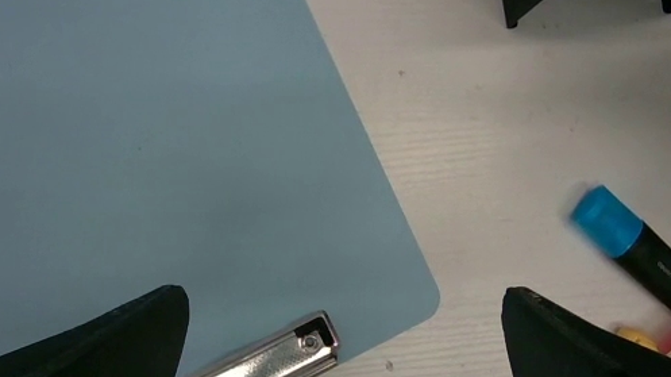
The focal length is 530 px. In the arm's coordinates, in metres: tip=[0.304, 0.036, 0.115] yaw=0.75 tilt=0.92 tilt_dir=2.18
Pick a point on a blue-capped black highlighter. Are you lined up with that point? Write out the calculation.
Blue-capped black highlighter: pixel (613, 227)
Where the gripper would land, going straight down: (310, 279)
Error right in the image ≈ 0.160 m
Error up in the image ≈ 0.026 m
Image right, in the arm's axes = (cos(yaw), sin(yaw)) = (cos(0.75), sin(0.75)) = (0.732, 0.682)
Image up, in the arm's axes = (-sin(yaw), cos(yaw)) = (-0.682, 0.732)
Move = error right × image right + error up × image up = 0.160 × (0.732, 0.682) + 0.026 × (-0.682, 0.732) = (0.099, 0.128) m
Goal = tip + move = (0.304, 0.036) + (0.099, 0.128) = (0.403, 0.164) m
Length of the move = √(0.099² + 0.128²) = 0.162 m
Lined up (within 0.02 m)? 0.162 ≥ 0.02, so no
